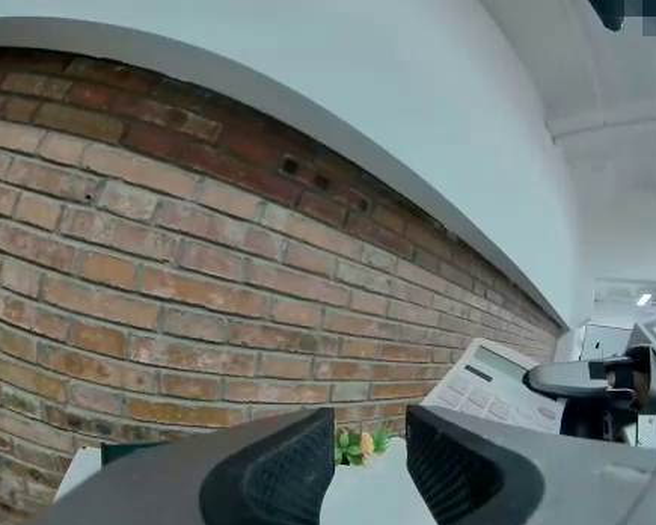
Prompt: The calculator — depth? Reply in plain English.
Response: 161 mm, roughly.

